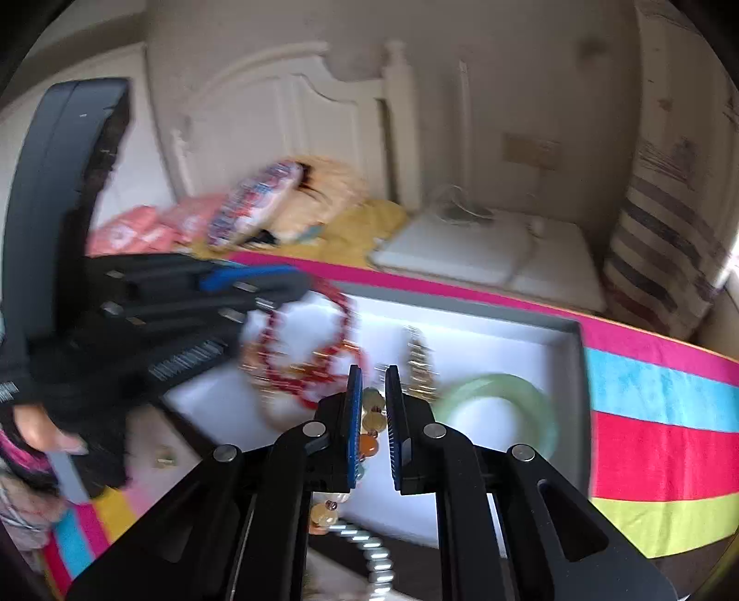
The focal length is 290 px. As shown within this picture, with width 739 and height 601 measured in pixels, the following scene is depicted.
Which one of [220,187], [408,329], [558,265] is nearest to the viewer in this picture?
[408,329]

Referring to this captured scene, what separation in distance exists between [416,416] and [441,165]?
902mm

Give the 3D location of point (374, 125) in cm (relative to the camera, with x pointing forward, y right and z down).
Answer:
(79.5, 0.8, -58.5)

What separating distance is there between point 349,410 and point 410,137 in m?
0.873

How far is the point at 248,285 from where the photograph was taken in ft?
0.418

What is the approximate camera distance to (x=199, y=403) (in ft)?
0.666

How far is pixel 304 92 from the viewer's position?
80.6 cm

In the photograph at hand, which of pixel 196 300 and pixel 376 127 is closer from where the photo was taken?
pixel 196 300

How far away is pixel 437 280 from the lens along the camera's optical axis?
2.003ft

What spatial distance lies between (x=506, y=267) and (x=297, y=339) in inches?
18.59

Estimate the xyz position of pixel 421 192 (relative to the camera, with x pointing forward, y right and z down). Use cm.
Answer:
(87.6, 16.4, -37.1)

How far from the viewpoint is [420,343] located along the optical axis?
8.76 inches

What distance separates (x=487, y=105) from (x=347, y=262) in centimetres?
62.2

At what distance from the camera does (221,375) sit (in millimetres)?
226

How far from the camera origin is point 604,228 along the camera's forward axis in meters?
0.646

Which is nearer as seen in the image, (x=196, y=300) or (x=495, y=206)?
(x=196, y=300)

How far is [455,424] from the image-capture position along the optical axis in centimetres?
16.9
